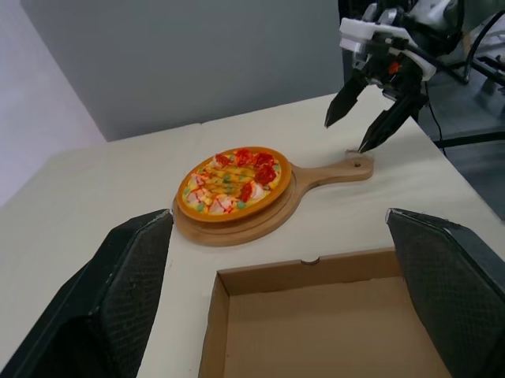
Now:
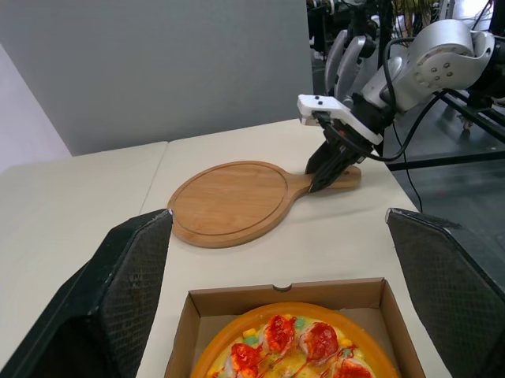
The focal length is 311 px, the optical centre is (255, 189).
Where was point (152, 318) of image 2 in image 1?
on the gripper
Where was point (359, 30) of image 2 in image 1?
[389, 2]
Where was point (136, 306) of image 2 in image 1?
on the gripper
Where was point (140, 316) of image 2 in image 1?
on the gripper
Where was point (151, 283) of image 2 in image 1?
on the gripper
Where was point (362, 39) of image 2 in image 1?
[393, 12]
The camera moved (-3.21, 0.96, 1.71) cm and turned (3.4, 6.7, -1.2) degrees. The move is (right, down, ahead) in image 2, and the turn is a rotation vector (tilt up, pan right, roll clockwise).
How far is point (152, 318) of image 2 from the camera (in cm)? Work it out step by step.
Same point in image 1: it moves with the camera, so can't triangulate
Depth ≈ 8.0 cm
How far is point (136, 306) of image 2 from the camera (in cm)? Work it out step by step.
Same point in image 1: it moves with the camera, so can't triangulate
Depth ≈ 7.0 cm
